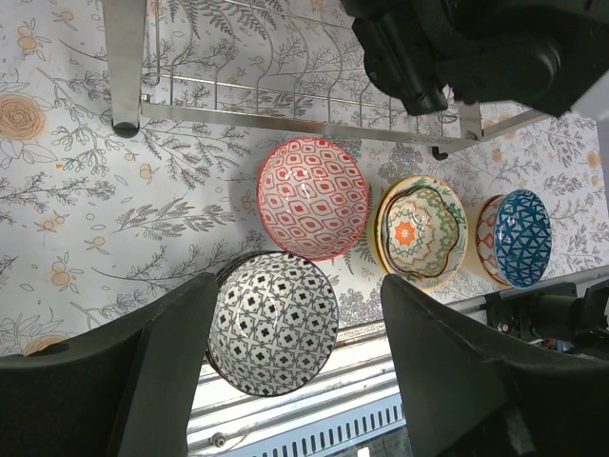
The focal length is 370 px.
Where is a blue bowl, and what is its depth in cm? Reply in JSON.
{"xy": [523, 228], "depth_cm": 46.9}
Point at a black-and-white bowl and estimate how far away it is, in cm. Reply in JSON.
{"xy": [273, 330], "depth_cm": 34.1}
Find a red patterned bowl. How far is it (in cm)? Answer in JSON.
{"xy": [311, 195], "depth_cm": 39.8}
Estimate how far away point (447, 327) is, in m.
0.090
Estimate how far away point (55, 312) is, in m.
0.305
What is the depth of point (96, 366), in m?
0.063
